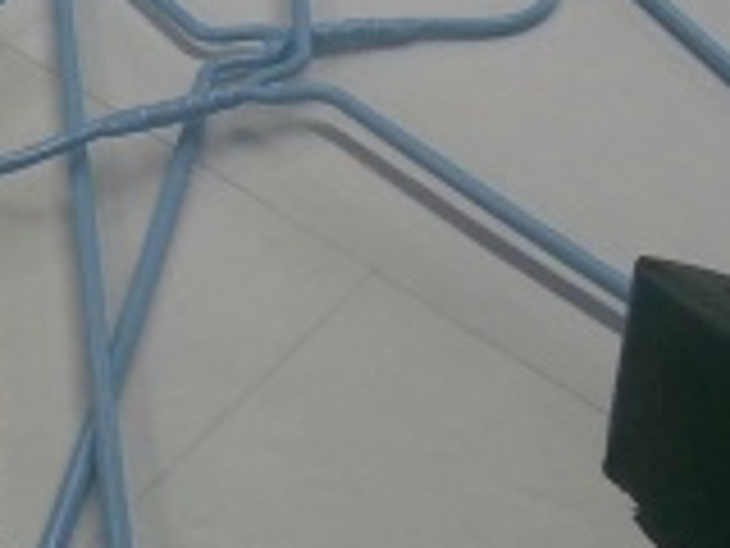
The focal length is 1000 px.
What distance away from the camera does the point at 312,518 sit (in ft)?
0.57

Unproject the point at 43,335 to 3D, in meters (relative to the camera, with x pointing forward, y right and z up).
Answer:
(0.193, -0.065, -0.012)

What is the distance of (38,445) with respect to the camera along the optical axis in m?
0.18

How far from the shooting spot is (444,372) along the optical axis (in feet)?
0.64

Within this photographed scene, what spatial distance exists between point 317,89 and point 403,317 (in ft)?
0.23

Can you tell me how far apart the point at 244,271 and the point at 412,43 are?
0.09m

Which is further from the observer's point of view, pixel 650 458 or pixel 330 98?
pixel 330 98

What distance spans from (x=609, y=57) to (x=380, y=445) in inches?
4.99

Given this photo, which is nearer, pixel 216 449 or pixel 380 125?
pixel 216 449

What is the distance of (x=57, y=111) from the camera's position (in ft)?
0.77

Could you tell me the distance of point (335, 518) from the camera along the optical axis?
17.4 cm

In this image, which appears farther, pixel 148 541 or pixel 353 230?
pixel 353 230

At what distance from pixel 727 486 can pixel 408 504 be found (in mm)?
95

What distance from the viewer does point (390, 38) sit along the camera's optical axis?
25.7 centimetres

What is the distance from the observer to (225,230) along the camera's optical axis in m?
0.21

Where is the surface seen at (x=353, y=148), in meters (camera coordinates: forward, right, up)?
(0.233, -0.003, 0.029)

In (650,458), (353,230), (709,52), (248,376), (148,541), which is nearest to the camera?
(650,458)

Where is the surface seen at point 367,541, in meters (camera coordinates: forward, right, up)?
(0.172, 0.000, -0.046)

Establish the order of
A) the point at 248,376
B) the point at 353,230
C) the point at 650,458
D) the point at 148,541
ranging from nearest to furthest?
the point at 650,458 < the point at 148,541 < the point at 248,376 < the point at 353,230

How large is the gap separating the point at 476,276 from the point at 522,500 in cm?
5.0

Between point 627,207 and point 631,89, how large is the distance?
0.04 m

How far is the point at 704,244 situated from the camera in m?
0.22

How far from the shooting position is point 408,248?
21.4 cm
